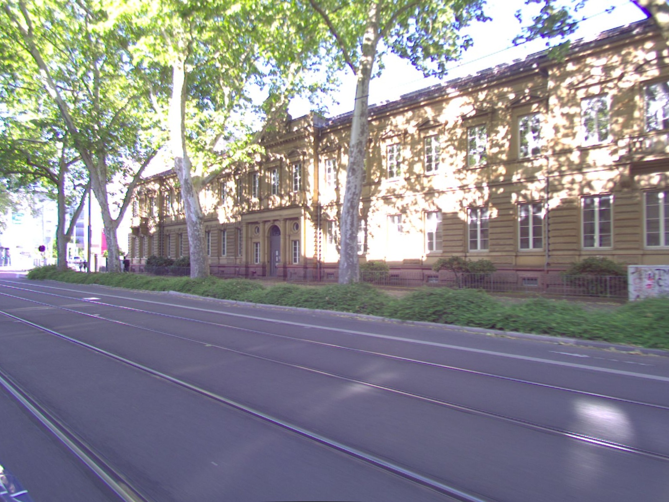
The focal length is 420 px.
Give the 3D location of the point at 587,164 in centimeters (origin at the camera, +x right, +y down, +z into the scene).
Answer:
(1074, -360, 1827)

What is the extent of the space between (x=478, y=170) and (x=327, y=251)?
11317 millimetres

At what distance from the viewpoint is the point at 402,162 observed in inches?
970

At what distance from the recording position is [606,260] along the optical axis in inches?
641

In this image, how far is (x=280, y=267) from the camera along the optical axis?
2987 centimetres

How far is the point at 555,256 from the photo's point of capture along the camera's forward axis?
18914 millimetres

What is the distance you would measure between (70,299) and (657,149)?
2378 centimetres

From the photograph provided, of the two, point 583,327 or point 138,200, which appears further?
point 138,200

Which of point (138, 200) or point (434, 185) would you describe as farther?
point (138, 200)

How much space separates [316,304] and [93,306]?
7.57 meters

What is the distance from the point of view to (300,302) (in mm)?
13544

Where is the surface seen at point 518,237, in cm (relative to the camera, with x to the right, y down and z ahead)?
(888, -62, 2063)

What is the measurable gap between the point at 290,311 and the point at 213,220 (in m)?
25.7

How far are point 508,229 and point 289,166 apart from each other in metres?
15.8

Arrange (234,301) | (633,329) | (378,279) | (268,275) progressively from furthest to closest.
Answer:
1. (268,275)
2. (378,279)
3. (234,301)
4. (633,329)

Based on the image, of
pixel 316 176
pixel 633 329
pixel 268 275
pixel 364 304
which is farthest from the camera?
pixel 268 275

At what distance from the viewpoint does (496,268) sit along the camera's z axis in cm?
1930

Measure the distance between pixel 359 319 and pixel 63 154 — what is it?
34.0m

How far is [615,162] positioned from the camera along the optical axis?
1682cm

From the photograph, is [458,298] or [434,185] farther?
[434,185]

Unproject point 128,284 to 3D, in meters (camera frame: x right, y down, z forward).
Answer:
(-11.36, 1.79, 22.48)

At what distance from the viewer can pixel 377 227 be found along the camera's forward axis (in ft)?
83.9

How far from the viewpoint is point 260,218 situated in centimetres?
3153
